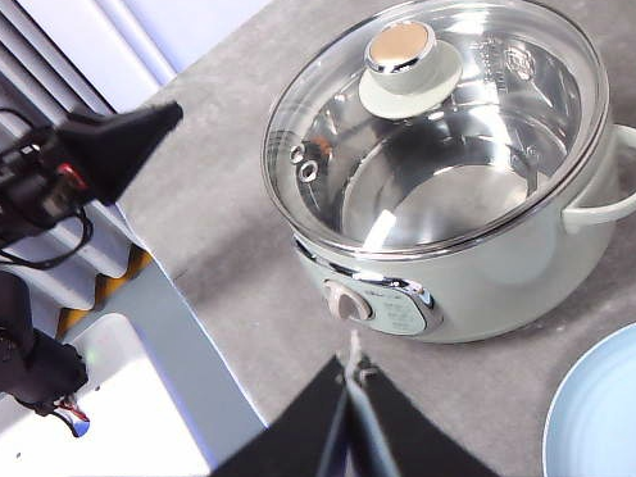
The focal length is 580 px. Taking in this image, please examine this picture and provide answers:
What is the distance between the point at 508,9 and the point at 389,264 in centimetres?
20.9

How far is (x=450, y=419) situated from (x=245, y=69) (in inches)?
21.39

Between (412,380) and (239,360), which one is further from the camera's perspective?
(239,360)

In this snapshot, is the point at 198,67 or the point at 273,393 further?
the point at 198,67

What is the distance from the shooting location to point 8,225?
0.402 metres

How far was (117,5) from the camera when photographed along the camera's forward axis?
1.291 m

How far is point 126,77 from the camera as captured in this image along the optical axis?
1.411m

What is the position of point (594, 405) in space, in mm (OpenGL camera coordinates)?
(180, -109, -365)

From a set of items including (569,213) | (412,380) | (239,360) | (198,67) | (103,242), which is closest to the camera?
(569,213)

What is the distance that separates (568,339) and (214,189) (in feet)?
1.347

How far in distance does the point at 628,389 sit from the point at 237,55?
0.639m

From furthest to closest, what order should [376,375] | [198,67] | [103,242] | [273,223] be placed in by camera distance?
[103,242], [198,67], [273,223], [376,375]

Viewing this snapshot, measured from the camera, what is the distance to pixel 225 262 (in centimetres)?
58.9

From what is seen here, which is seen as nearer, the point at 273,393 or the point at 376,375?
the point at 376,375

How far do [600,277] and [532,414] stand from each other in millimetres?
116

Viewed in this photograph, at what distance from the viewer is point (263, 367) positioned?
50.0 centimetres

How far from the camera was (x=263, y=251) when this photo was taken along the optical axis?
0.575 m

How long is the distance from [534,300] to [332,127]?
0.201 m

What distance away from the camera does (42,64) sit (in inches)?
52.60

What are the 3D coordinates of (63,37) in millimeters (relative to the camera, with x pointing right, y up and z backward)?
(-552, 436, -1313)

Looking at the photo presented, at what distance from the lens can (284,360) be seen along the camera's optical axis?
1.625 feet

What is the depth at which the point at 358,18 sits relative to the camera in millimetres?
740

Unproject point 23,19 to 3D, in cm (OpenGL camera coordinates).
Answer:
(-61.2, 45.6, -126.3)
